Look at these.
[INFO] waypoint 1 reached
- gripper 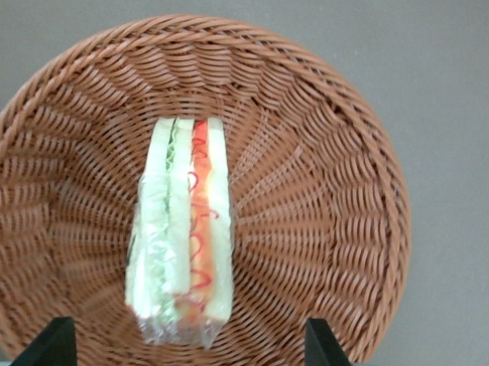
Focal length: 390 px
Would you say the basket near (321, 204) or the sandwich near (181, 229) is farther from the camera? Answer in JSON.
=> {"estimate": "basket"}
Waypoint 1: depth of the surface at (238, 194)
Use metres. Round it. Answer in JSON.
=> {"estimate_m": 0.30}
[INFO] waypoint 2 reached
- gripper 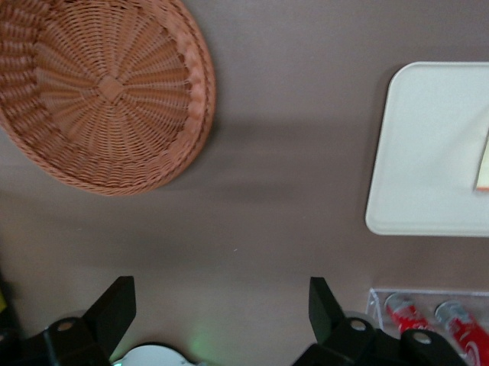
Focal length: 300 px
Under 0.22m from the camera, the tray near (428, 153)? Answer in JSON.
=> {"estimate": false}
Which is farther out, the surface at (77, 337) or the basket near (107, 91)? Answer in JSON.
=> {"estimate": "basket near (107, 91)"}
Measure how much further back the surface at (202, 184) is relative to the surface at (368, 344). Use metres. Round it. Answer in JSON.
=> {"estimate_m": 0.38}
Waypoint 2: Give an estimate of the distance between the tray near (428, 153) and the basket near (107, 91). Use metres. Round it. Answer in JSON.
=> {"estimate_m": 0.48}
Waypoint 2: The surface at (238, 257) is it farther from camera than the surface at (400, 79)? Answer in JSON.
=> {"estimate": true}
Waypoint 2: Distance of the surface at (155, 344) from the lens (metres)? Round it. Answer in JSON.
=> {"estimate_m": 0.61}
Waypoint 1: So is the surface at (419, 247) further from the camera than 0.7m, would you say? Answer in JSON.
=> {"estimate": false}
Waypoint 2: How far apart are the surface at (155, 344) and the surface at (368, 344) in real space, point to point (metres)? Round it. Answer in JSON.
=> {"estimate_m": 0.62}
